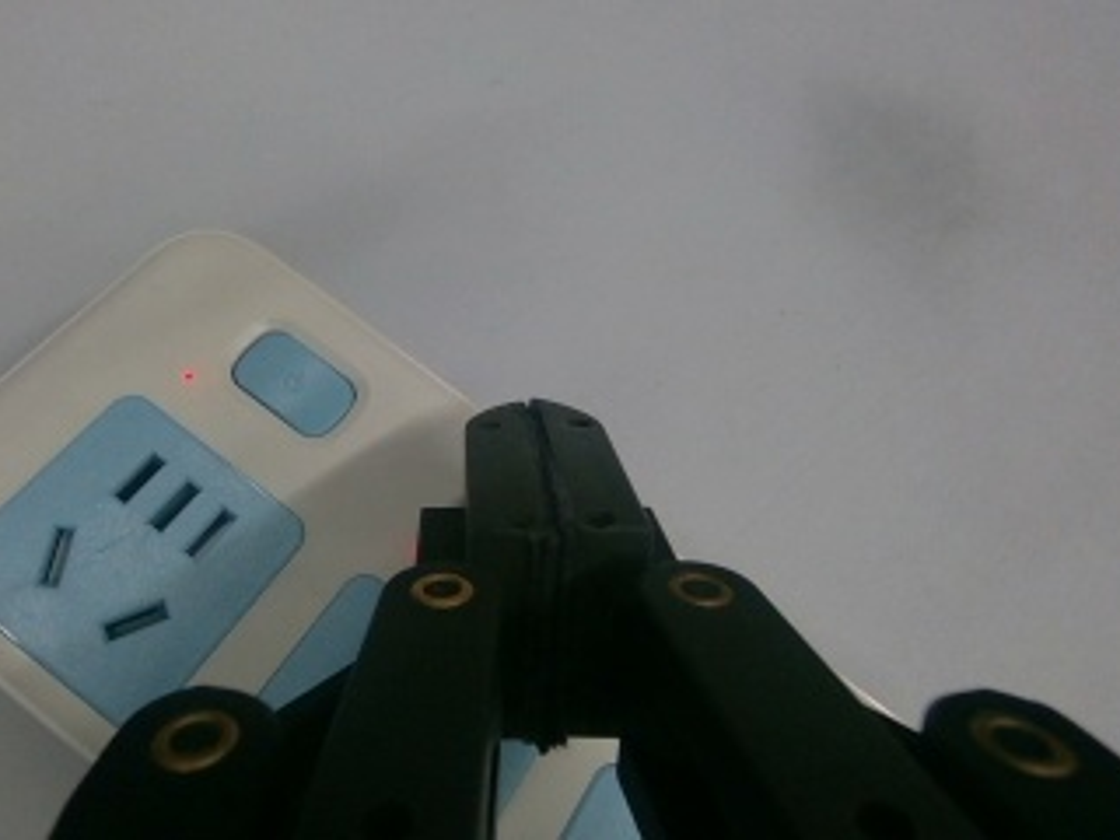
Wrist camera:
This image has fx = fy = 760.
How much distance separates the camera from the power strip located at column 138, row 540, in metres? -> Roughly 0.101 m.
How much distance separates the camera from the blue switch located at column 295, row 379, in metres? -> Roughly 0.114 m.
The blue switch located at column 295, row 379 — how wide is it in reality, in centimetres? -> Roughly 1.1 cm.
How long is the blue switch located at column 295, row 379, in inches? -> Roughly 0.7 in.
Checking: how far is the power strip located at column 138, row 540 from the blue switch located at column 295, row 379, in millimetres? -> Roughly 32 mm.
